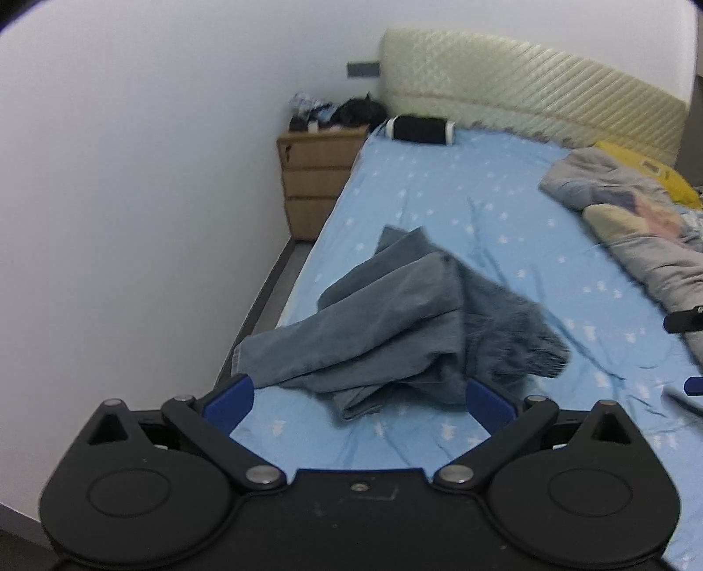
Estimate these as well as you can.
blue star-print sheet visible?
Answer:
yep
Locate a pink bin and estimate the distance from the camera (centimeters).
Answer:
I can't spot any pink bin.
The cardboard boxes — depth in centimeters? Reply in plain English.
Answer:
No cardboard boxes in view, so I can't say.
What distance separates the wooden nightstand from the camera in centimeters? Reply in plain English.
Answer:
It's 139.3 centimetres away.
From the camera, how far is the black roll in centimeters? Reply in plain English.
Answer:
121.3 centimetres from the camera.
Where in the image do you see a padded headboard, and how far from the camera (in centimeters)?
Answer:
527,106, 122.1 centimetres
